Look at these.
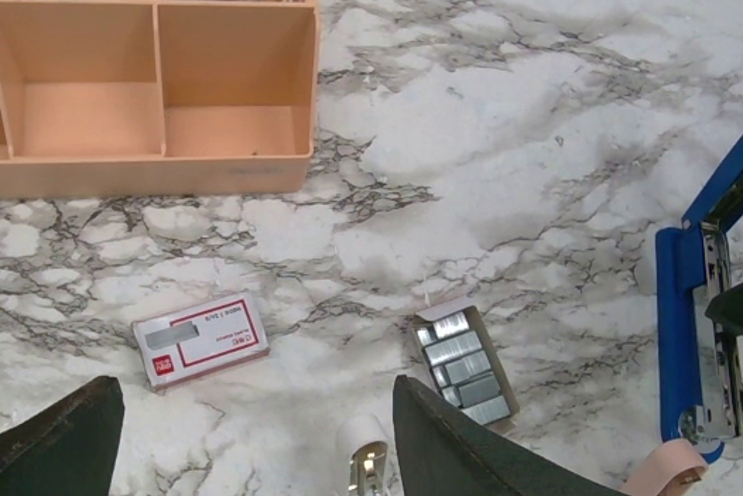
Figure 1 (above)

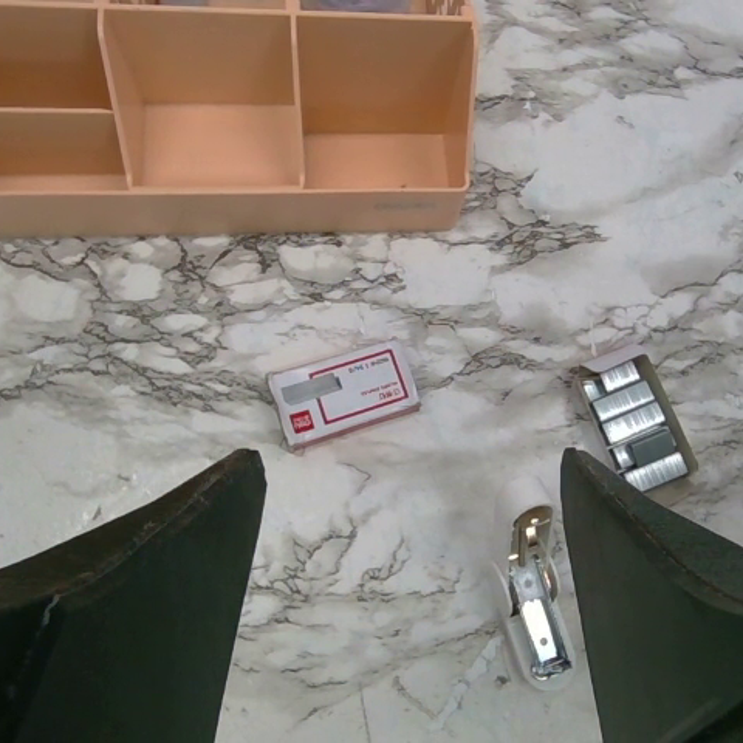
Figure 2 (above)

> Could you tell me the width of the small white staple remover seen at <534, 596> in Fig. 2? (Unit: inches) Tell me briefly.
About 1.1in across.
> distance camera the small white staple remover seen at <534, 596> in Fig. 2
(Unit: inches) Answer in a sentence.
I'd say 12.2in.
